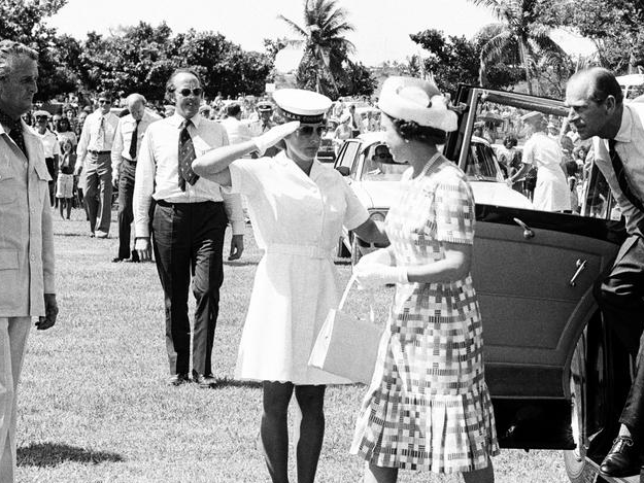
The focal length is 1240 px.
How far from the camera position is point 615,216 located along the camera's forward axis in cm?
657

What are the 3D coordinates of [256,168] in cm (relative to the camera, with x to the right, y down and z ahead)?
(-31, -34, 581)

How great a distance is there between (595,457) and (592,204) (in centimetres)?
152

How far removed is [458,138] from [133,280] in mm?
10325

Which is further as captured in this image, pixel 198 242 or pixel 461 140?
pixel 198 242

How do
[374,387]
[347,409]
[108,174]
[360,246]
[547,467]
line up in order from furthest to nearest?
[108,174] > [360,246] > [347,409] > [547,467] > [374,387]

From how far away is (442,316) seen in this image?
5.09m

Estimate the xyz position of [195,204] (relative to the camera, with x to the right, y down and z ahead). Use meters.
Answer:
(-0.97, -0.28, 9.46)

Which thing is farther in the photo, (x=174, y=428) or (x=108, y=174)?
(x=108, y=174)

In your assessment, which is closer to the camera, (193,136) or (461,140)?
(461,140)

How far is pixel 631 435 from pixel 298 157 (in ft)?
6.49

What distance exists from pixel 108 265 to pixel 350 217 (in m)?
12.0

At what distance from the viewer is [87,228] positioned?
23.9 meters

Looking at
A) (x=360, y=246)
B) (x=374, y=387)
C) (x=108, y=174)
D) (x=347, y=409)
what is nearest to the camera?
(x=374, y=387)

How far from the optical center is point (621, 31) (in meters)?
49.5

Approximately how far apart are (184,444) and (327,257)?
2412 millimetres

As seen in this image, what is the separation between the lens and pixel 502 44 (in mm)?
78129

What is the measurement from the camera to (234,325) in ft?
40.8

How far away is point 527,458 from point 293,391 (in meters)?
1.98

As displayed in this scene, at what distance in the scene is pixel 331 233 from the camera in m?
5.86

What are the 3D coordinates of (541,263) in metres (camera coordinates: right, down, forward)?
(1.07, 0.11, 5.98)

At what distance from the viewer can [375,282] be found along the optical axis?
5003 millimetres

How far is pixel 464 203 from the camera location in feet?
16.4
